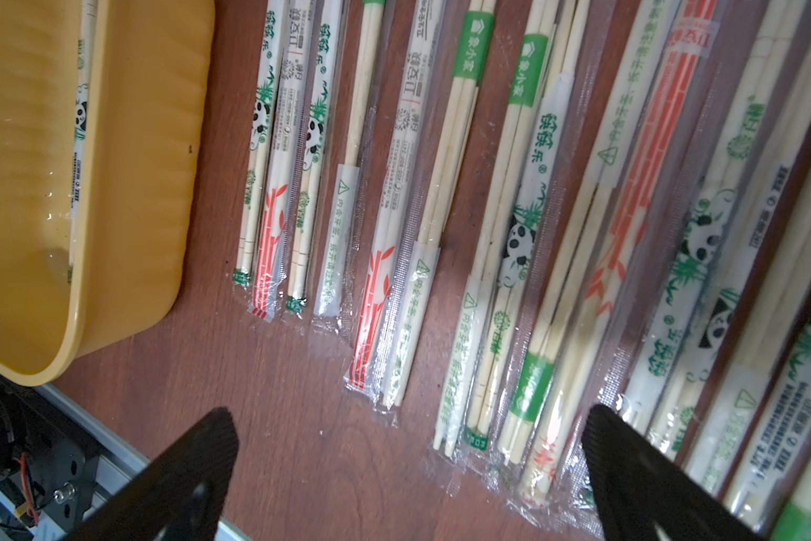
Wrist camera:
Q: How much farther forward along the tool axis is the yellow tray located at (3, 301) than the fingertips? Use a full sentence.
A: Only counting the approach direction, the yellow tray located at (3, 301) is forward of the fingertip plane by 4.6 inches.
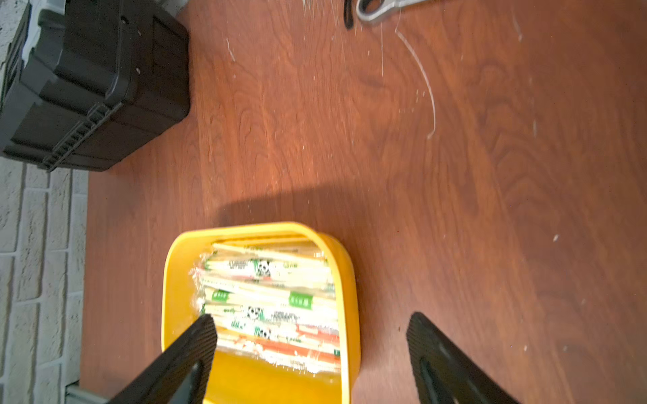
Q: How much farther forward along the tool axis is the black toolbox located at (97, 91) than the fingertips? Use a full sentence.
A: Only counting the approach direction, the black toolbox located at (97, 91) is forward of the fingertip plane by 11.5 inches.
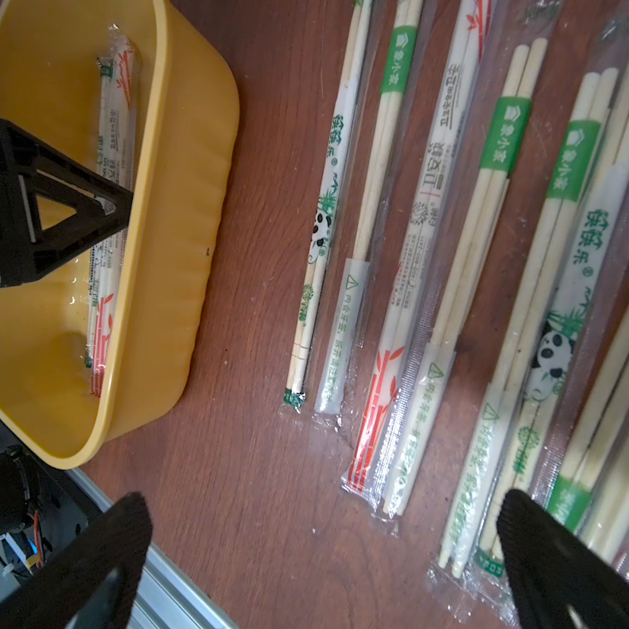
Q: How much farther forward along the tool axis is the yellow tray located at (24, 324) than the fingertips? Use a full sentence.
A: Only counting the approach direction, the yellow tray located at (24, 324) is forward of the fingertip plane by 6.6 inches.
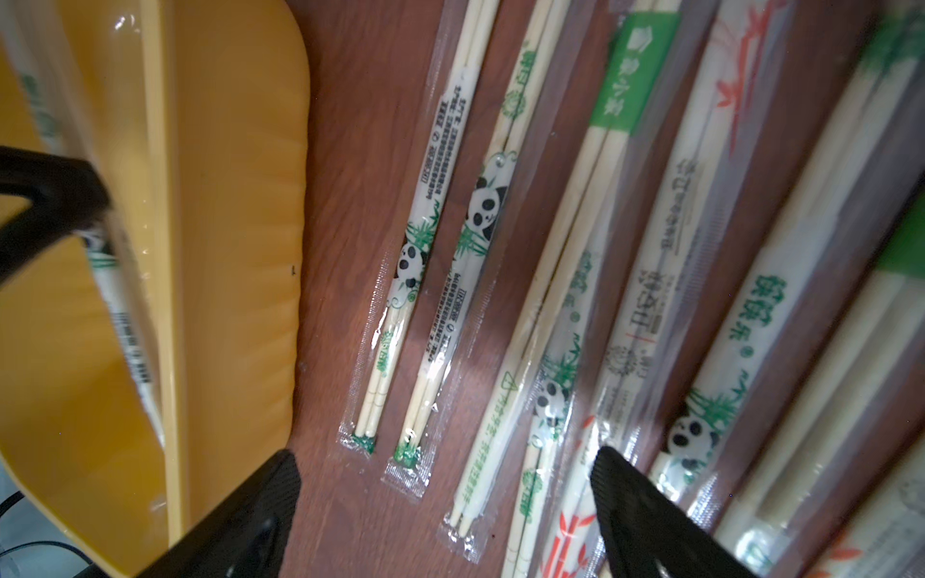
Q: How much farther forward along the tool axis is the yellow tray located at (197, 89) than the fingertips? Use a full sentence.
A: Only counting the approach direction, the yellow tray located at (197, 89) is forward of the fingertip plane by 1.5 inches.
